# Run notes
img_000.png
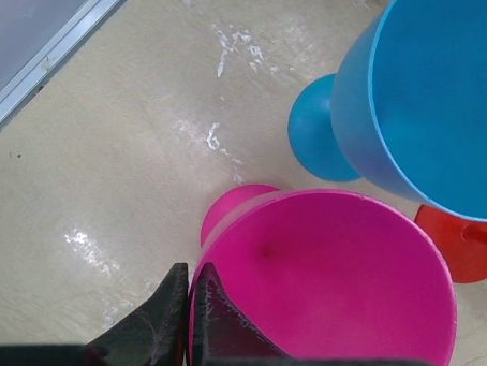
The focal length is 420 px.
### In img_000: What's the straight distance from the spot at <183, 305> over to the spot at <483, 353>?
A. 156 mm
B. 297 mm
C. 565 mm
B.

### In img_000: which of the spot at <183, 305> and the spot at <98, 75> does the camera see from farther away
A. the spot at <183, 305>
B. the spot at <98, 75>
B.

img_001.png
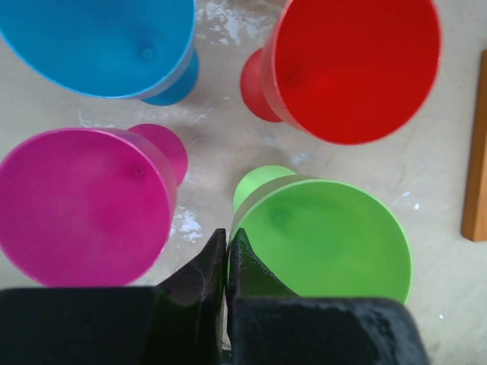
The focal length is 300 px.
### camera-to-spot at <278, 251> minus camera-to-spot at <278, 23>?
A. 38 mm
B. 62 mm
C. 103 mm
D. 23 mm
B.

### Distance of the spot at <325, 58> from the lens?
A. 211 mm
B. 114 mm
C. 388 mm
A.

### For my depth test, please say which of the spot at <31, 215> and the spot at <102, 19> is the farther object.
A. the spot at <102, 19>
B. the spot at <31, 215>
A.

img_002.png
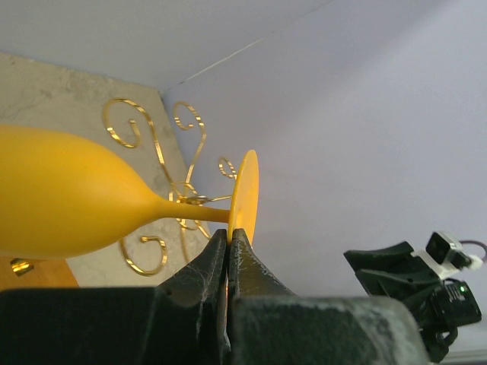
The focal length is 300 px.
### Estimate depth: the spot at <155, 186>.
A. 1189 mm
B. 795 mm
B.

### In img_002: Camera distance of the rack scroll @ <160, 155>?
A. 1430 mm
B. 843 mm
B.

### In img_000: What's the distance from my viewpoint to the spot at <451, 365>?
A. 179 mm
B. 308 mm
B.

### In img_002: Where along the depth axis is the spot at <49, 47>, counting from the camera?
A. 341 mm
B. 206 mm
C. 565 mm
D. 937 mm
C.

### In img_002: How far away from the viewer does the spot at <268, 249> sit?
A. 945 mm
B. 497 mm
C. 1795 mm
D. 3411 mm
A.

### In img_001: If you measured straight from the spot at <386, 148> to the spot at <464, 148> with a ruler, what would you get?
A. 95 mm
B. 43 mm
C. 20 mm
A.

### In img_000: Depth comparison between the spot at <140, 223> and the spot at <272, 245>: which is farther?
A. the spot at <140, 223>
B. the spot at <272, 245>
A.

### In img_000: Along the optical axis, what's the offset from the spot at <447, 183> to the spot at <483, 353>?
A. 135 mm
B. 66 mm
A.

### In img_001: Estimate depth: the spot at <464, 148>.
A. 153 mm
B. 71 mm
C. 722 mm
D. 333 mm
D.

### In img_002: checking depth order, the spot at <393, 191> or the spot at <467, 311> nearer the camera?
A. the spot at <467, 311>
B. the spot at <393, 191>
A.

